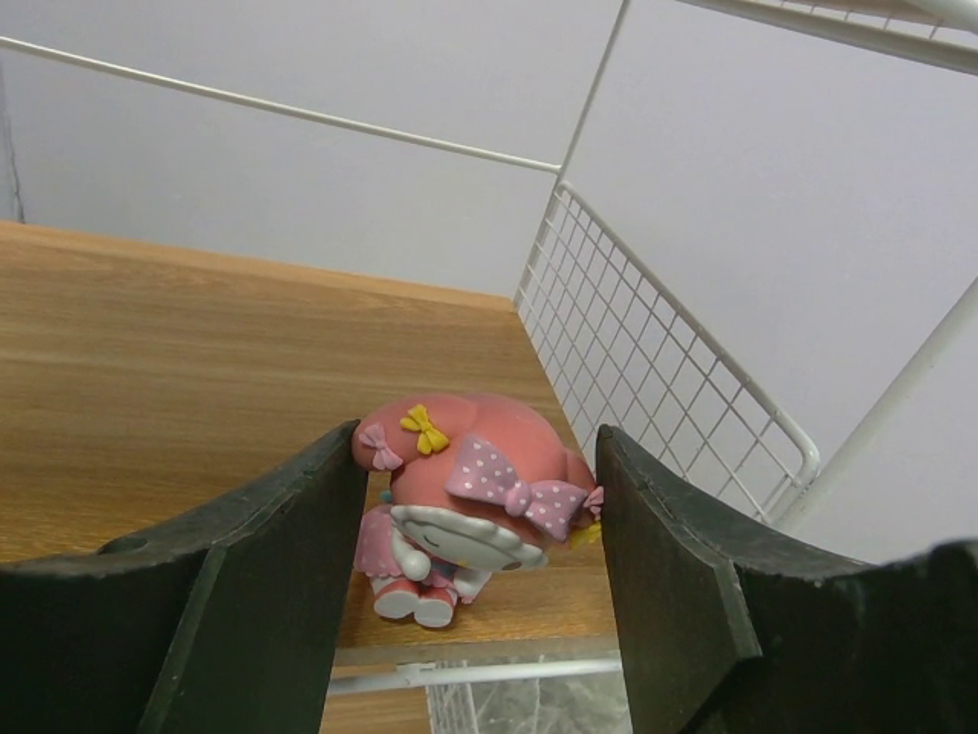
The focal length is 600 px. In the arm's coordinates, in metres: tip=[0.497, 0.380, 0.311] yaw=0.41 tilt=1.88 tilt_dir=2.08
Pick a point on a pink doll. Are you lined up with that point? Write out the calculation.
Pink doll: pixel (459, 441)
Spot straight below the gripper: (441, 548)
Offset right in the picture ~ -0.007 m (measured parallel to the ground, though from here the point appears right of the landing spot)
Offset up in the picture ~ -0.018 m (measured parallel to the ground, though from here the point appears above the landing spot)
Picture right, in the arm's axes = (cos(yaw), sin(yaw)) = (cos(0.41), sin(0.41)) = (0.917, 0.399)
Picture up, in the arm's axes = (-sin(yaw), cos(yaw)) = (-0.399, 0.917)
Move = offset right * picture right + offset up * picture up = -0.007 * (0.917, 0.399) + (-0.018) * (-0.399, 0.917) = (0.001, -0.019) m
Target = tip + move = (0.497, 0.380) + (0.001, -0.019) = (0.498, 0.361) m
Length of the move = sqrt(0.001**2 + (-0.019)**2) = 0.019 m
Lined up (within 0.02 m)? 0.019 < 0.02, so yes
